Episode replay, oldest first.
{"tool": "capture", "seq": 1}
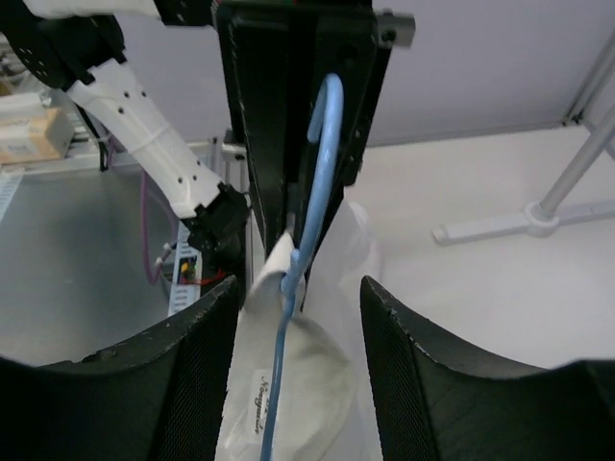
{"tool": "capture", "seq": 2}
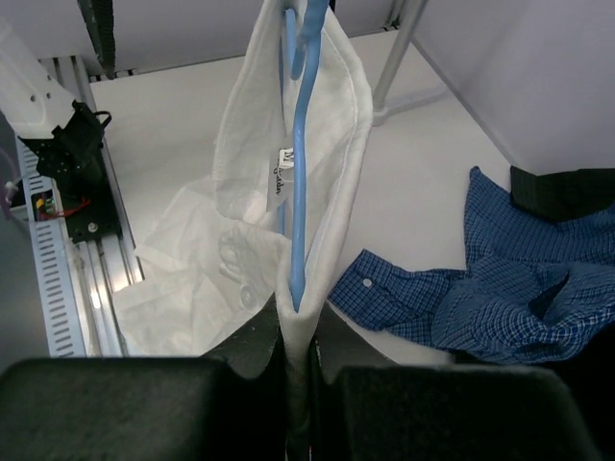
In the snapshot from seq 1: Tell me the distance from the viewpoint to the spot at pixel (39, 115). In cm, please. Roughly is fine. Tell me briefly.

Looks like 75 centimeters.

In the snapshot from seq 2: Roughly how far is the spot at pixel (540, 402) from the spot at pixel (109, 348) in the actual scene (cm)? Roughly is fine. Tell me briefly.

Best guess: 54 centimeters.

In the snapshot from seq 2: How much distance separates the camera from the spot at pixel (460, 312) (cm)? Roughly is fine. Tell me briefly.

The depth is 42 centimeters.

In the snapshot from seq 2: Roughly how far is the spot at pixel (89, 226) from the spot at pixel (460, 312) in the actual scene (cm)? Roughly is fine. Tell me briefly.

Roughly 51 centimeters in a straight line.

